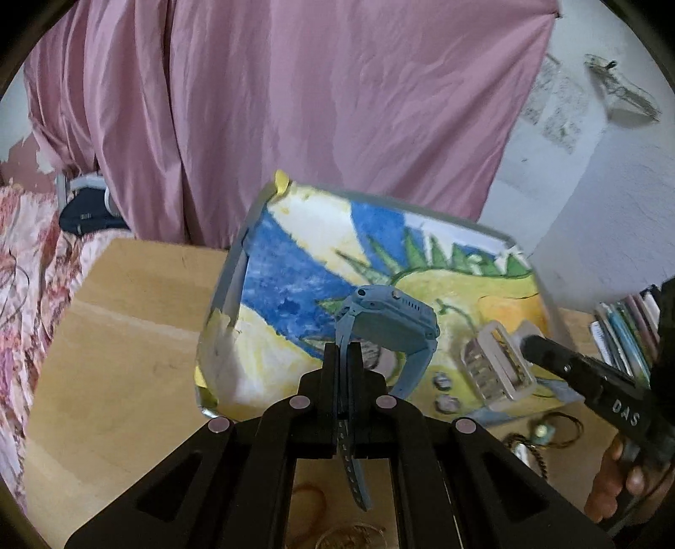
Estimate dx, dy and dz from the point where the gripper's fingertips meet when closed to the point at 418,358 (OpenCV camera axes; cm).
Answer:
(4.4, 0.6, 0.4)

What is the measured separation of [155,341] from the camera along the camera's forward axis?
0.515ft

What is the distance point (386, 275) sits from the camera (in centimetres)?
25.2

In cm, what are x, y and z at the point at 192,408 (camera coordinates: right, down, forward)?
(-9.6, 8.1, 13.5)

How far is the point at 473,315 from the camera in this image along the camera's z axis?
243 millimetres

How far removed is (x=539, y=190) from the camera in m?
0.73

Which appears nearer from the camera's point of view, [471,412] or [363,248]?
[471,412]

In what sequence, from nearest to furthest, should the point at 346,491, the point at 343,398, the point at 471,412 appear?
the point at 343,398 → the point at 346,491 → the point at 471,412

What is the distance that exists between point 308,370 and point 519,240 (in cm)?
111.7

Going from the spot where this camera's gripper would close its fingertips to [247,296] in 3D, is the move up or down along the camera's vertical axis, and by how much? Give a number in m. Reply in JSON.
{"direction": "up", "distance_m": 0.026}

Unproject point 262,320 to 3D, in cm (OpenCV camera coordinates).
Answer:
(-5.5, 2.6, 18.0)

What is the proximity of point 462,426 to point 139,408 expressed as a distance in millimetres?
186

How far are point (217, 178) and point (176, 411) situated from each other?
0.69 meters

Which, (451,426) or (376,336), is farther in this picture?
(376,336)

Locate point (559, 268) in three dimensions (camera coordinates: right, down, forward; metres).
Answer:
(0.925, -0.066, 0.793)

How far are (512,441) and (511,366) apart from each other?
0.08 meters

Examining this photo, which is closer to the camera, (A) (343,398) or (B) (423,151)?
(A) (343,398)

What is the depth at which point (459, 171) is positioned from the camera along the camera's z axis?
0.66m

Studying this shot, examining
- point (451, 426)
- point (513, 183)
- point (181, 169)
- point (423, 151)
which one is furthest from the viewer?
point (513, 183)

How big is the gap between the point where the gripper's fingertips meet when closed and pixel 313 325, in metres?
0.07

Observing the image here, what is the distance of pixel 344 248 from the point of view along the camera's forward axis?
265 mm

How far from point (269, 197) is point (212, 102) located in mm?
485

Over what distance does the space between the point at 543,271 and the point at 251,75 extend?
4.262 ft

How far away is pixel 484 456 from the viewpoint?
0.05m

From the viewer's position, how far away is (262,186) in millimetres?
730

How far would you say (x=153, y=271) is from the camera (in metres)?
0.20

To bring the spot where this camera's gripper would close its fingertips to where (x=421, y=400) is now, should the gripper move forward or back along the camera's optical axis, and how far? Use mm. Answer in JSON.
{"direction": "forward", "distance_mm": 40}
